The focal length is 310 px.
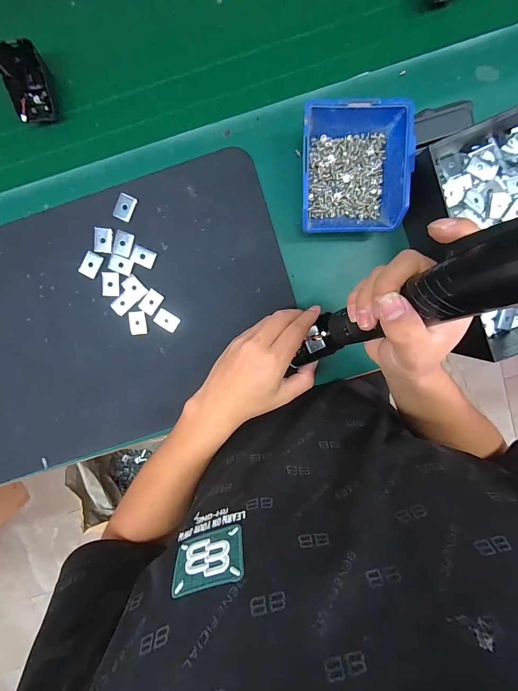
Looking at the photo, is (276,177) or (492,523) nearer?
(492,523)

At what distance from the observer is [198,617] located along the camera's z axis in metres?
0.167

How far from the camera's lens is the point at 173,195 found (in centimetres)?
36.8

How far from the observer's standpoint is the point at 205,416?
30.1cm

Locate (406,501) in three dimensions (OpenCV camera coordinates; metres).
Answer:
(0.099, 0.105, 0.206)

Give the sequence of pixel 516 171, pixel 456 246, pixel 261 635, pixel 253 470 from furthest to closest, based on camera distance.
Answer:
1. pixel 516 171
2. pixel 253 470
3. pixel 456 246
4. pixel 261 635

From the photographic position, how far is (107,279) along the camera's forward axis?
375 millimetres

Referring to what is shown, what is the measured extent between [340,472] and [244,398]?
0.348 feet

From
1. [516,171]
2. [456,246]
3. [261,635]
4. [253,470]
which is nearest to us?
[261,635]

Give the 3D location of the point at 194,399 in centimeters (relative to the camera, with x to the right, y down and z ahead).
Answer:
(-6.6, 5.5, 31.3)

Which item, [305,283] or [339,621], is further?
[305,283]

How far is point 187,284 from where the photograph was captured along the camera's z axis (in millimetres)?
381

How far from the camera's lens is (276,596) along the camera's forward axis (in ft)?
0.552

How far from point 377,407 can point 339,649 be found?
0.751 ft

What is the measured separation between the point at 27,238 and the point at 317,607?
0.460m

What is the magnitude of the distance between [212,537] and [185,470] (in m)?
0.120

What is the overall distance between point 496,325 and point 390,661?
376mm

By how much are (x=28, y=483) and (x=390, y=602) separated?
1.471 meters

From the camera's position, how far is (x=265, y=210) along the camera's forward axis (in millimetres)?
375

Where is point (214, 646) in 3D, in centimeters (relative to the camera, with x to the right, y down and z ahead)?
(-2.3, 15.3, 15.6)

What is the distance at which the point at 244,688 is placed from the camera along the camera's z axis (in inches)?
5.61

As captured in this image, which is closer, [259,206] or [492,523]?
[492,523]

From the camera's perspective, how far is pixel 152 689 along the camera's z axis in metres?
0.152
